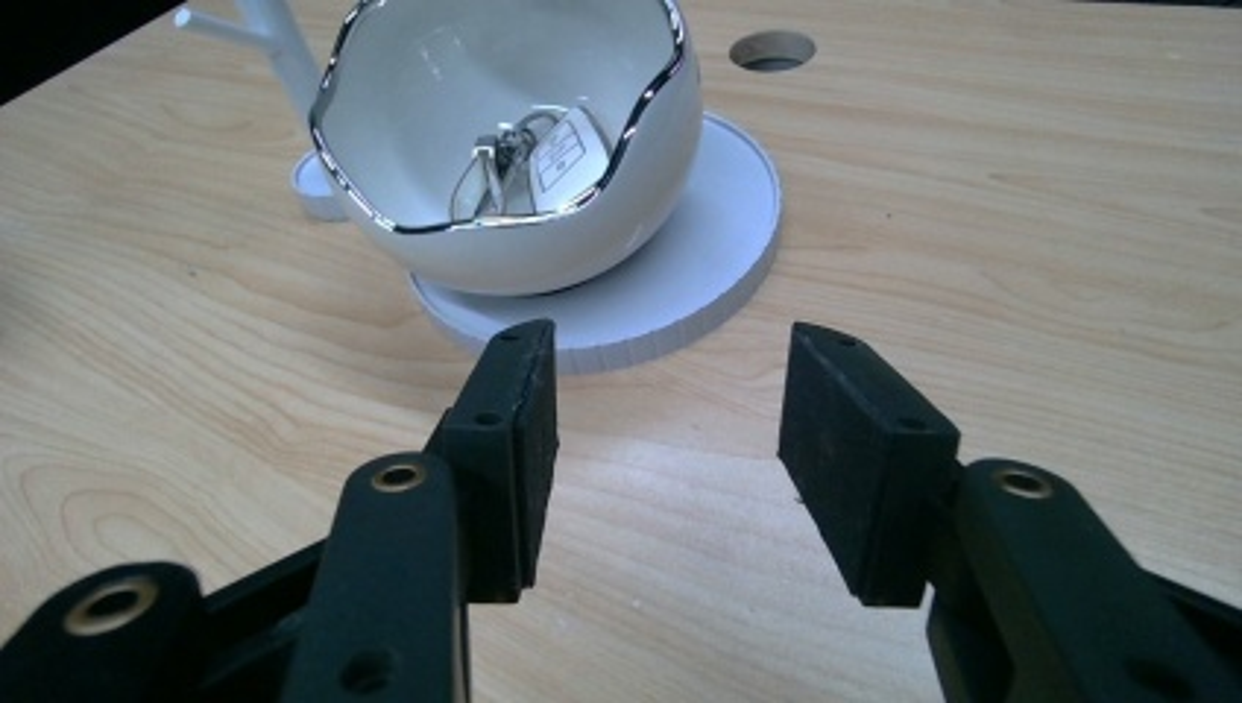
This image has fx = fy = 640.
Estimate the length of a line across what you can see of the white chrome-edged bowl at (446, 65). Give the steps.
True size ≈ 12.4 cm
Opposite edges: (317, 147), (695, 147)
Size in pixels = 695 - 317 = 378 px
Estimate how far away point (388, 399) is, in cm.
24.8
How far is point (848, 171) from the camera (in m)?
0.29
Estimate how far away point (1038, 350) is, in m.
0.22
